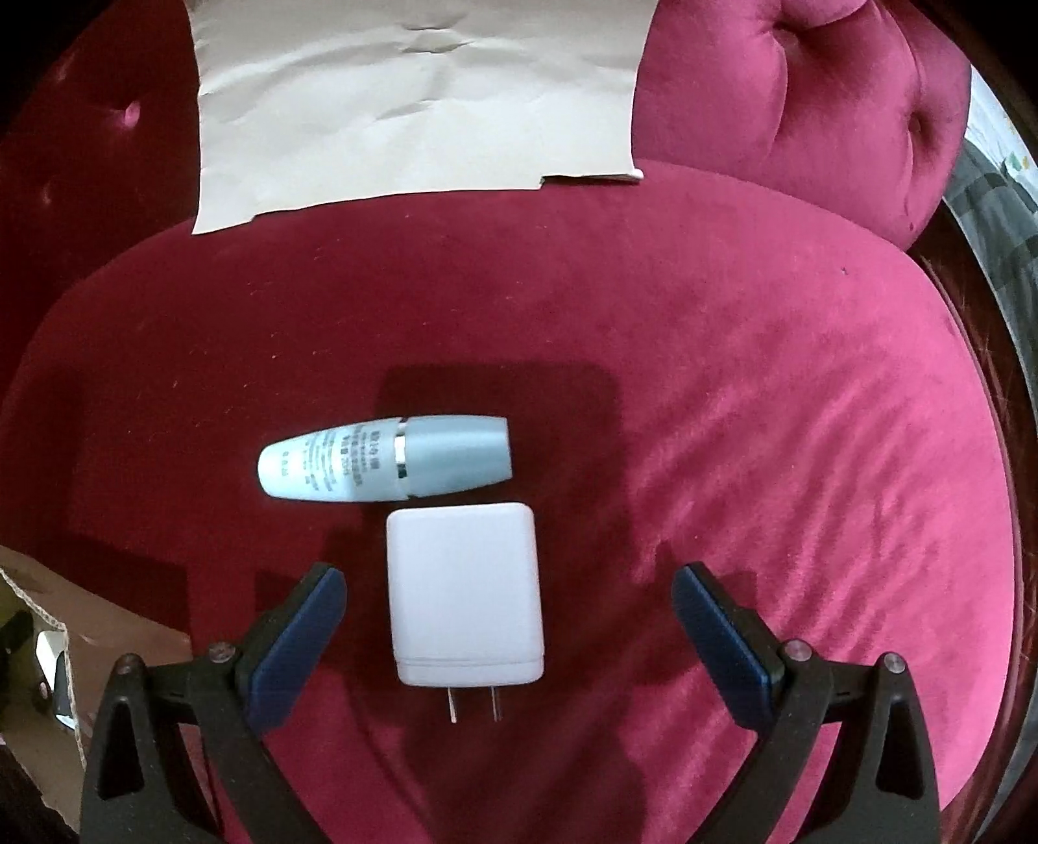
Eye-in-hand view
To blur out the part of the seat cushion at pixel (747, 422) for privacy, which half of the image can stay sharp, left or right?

left

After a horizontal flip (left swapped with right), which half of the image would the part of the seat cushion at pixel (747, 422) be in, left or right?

left

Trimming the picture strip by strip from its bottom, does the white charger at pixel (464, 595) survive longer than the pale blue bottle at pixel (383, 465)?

no

